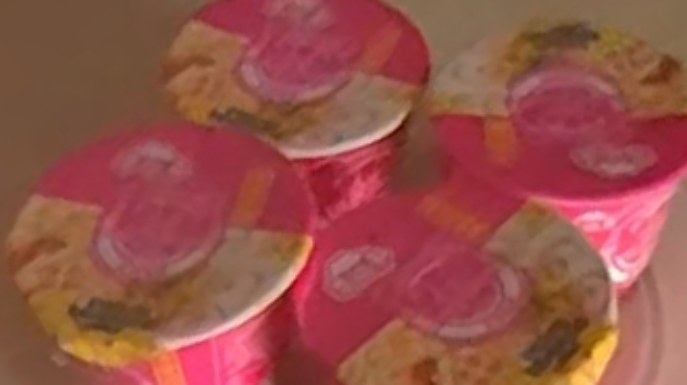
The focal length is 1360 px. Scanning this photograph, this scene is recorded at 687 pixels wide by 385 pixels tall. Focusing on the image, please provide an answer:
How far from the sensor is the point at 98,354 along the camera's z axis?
0.409 metres

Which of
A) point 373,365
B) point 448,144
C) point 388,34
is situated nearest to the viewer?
point 373,365

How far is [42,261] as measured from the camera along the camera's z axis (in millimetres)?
431

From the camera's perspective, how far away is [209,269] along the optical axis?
42.6 cm

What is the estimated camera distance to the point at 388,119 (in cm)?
49.3

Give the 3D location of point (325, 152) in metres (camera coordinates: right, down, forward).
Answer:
(-0.006, -0.014, 0.483)

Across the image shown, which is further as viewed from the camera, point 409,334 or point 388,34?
point 388,34

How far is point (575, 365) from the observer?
0.401m

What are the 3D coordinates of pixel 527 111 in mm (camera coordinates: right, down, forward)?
(66, -29, 488)

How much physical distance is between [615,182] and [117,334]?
17.6 cm

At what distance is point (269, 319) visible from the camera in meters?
0.430

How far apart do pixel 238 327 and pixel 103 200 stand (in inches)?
2.80

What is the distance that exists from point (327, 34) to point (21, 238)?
5.93 inches

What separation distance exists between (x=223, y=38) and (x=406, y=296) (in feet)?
0.479

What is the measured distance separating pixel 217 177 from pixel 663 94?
0.547 feet

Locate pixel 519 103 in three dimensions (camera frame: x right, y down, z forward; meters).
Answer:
(0.063, -0.032, 0.492)

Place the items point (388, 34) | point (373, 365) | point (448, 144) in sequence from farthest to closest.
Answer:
point (388, 34), point (448, 144), point (373, 365)

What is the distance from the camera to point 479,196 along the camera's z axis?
0.458 m

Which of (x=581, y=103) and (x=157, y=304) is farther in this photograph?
(x=581, y=103)

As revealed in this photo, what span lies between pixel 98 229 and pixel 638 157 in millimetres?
184

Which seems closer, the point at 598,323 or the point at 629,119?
the point at 598,323

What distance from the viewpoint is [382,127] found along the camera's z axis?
19.31 inches

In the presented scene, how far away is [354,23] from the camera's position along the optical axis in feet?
1.738
